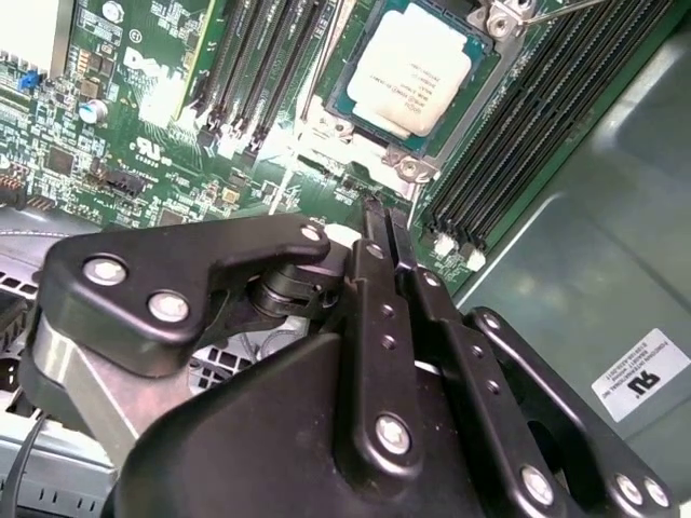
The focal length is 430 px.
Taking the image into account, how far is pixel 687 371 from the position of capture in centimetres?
12.4

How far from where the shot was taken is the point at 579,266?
0.18 metres

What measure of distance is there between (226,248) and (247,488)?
0.05m

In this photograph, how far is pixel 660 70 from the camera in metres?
0.18

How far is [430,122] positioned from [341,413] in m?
0.15

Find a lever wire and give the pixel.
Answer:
(561, 10)

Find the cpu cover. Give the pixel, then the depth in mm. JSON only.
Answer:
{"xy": [410, 73], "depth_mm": 181}

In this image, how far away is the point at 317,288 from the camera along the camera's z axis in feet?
0.38

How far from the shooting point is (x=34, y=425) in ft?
0.65

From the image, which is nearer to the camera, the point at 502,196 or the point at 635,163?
the point at 635,163

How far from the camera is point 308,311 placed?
0.12 meters

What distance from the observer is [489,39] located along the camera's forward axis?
17.7cm

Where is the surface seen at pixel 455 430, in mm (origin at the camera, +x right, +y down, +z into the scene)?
(21, 34, 83)

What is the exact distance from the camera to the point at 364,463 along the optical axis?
0.06 metres

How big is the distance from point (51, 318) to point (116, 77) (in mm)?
159

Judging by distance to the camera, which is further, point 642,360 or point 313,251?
point 642,360

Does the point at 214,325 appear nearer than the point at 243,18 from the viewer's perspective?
Yes

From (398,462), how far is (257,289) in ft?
0.20

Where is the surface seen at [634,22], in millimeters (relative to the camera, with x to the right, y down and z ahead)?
(121, -97, 176)
